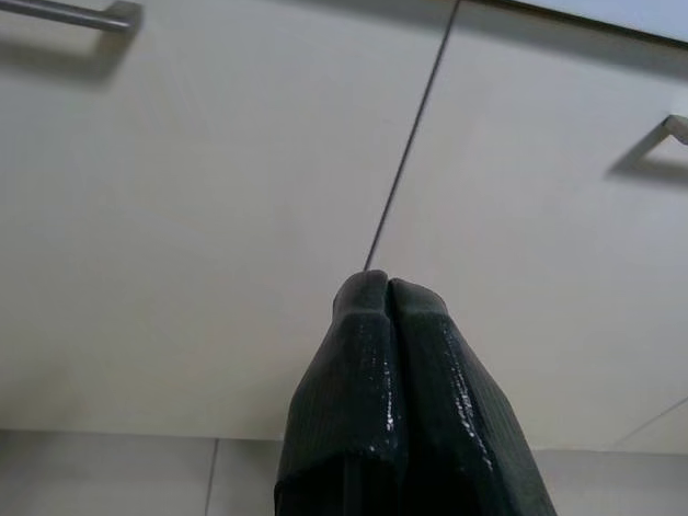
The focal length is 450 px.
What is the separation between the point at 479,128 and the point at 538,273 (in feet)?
0.65

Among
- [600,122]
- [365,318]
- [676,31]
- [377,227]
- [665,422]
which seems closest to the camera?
[365,318]

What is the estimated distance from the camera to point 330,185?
0.37 meters

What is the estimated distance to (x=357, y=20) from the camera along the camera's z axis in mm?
274

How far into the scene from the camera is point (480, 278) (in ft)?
1.52

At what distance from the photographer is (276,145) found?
33.6 cm

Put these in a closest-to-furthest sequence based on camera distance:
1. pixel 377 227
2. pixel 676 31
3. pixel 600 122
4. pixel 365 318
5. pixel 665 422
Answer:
pixel 365 318 → pixel 676 31 → pixel 600 122 → pixel 377 227 → pixel 665 422

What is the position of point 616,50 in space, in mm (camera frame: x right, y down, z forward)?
(183, -139, 293)

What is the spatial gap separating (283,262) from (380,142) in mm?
155

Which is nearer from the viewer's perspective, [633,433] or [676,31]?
[676,31]

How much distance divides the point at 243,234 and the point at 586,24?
302 millimetres

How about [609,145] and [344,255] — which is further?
[344,255]

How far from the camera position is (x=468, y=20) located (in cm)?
27.7

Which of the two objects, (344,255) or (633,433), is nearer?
(344,255)

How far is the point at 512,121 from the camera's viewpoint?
33.0 centimetres

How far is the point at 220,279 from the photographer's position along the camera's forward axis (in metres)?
0.44

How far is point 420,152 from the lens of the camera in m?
0.35

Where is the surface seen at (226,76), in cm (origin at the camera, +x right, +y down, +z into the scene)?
(-7.8, -12.1, 29.4)

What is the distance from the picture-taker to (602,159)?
0.36 meters

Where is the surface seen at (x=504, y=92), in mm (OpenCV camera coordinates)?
(115, -118, 314)

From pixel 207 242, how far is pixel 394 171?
18.1 cm

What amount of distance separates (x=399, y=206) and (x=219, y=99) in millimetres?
169
